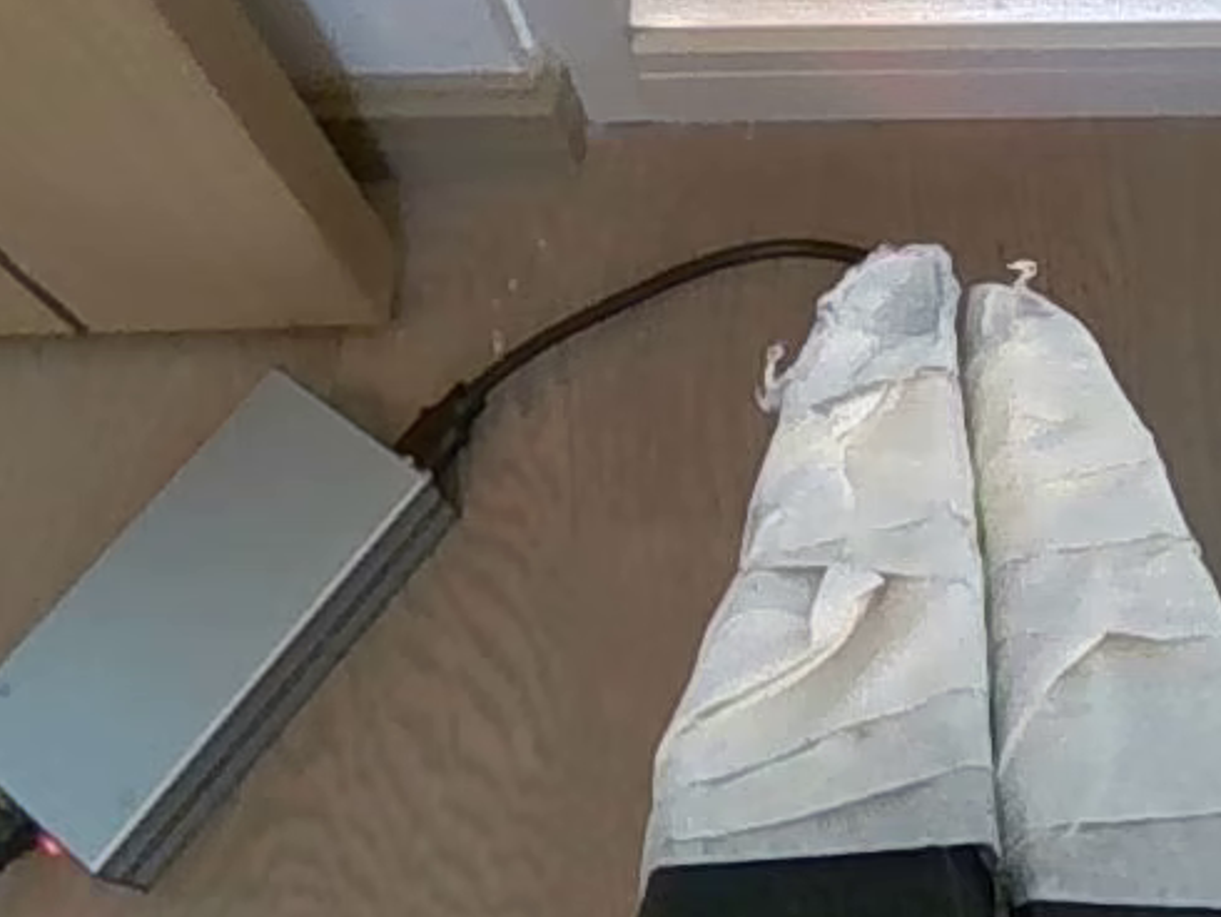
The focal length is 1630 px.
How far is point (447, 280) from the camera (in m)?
0.826
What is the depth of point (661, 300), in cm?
81.0
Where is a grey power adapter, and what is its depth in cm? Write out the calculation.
Pixel: (173, 661)
Endpoints: (33, 821), (372, 442)
Apparent size = sqrt((372 - 33)^2 + (821 - 442)^2) = 508 px
Actual size ≈ 20.5 cm
Distance = focal length * actual size / apparent size = 1630 * 20.5 / 508 = 65.8 cm
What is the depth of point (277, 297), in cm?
75.6
